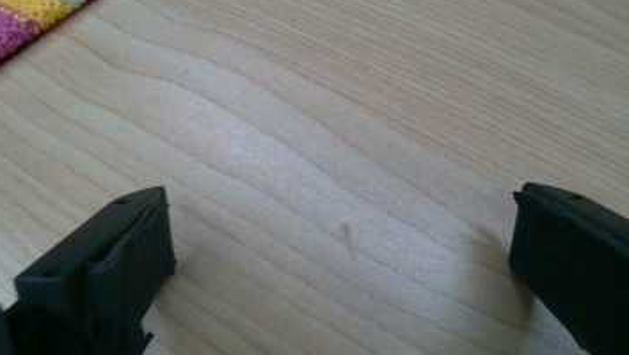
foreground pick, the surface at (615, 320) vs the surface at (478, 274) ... The surface at (615, 320)
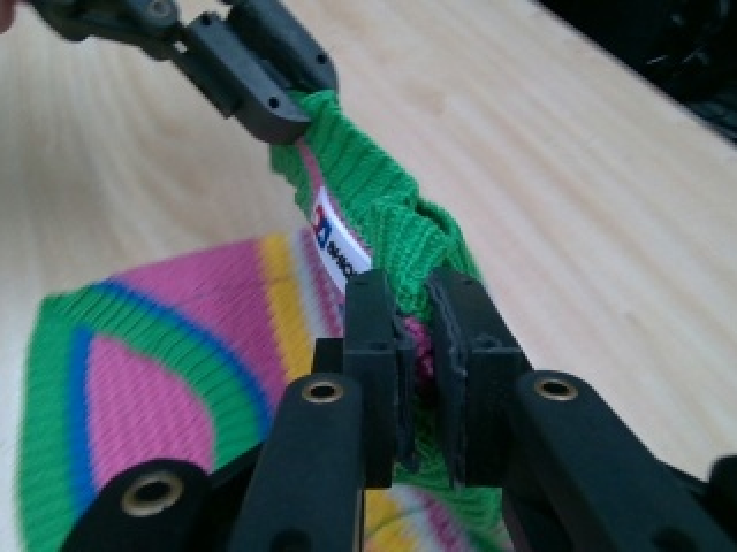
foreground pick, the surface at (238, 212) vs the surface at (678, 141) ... The surface at (238, 212)
